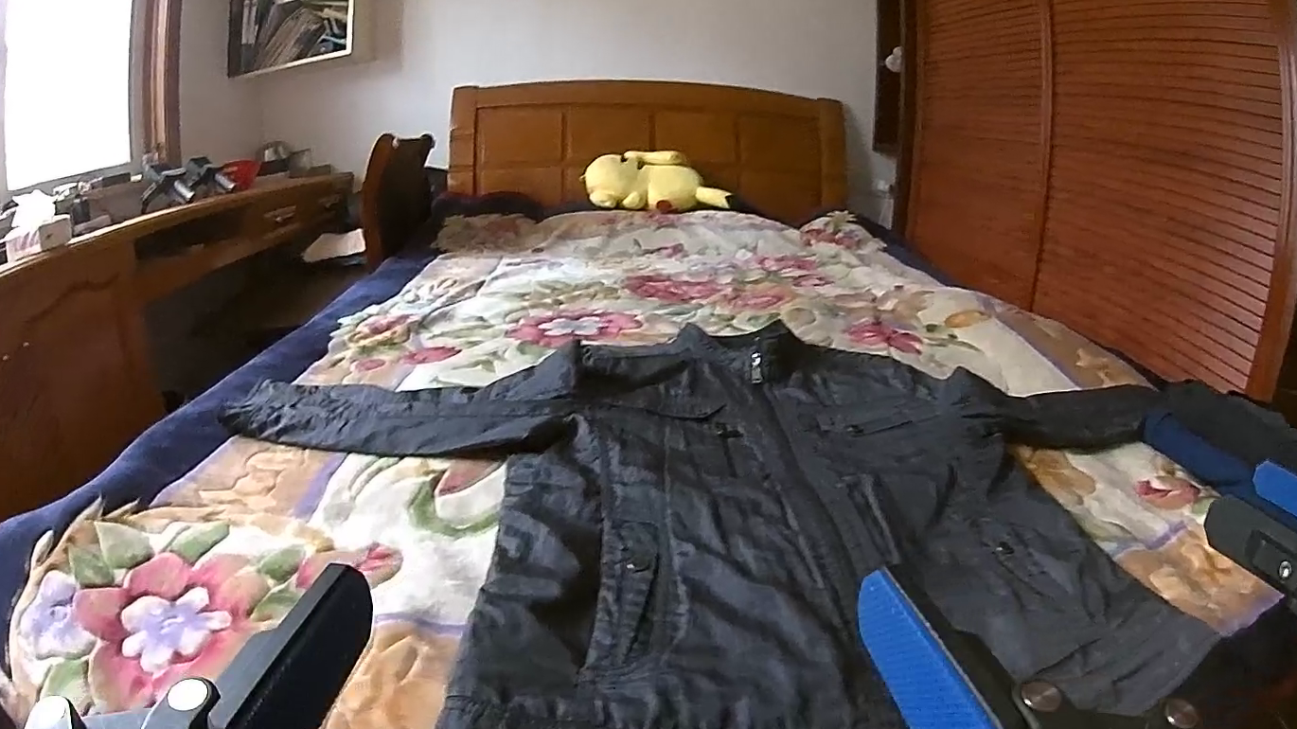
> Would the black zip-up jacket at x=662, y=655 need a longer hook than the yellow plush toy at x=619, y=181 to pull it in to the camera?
no
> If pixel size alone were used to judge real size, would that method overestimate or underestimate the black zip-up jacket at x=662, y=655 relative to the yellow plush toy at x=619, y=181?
overestimate
